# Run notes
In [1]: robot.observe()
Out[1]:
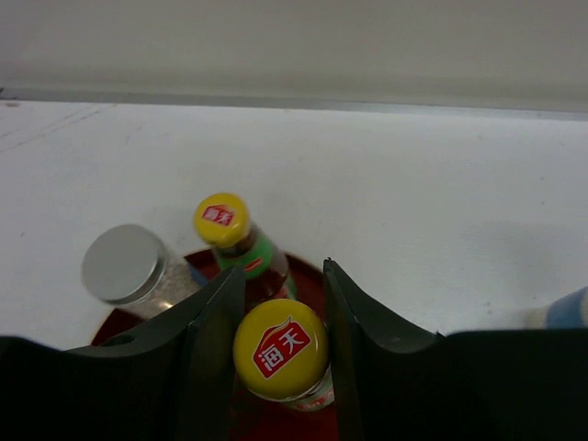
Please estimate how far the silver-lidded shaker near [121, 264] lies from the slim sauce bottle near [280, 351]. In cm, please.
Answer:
18.6 cm
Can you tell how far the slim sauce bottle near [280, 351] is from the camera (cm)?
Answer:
10.7 cm
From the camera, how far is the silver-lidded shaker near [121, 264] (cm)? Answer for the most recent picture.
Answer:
25.1 cm
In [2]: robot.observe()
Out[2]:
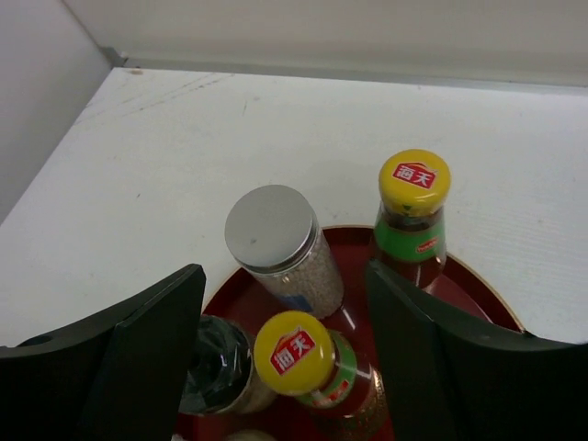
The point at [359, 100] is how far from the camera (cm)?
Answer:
45.3 cm
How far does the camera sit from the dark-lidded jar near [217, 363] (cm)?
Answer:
23.0 cm
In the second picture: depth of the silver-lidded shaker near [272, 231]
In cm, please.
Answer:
22.1 cm
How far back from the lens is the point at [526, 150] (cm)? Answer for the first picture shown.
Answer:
42.5 cm
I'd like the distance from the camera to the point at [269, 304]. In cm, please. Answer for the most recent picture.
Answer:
35.9 cm
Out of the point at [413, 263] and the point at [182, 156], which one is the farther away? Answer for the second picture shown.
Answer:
The point at [182, 156]
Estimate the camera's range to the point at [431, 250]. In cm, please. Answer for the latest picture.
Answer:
20.8 cm
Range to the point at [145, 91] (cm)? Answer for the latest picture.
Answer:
56.6 cm
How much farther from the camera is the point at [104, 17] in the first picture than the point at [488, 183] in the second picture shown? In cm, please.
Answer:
9.0 cm
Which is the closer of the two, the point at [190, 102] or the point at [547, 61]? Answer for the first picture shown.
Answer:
The point at [547, 61]
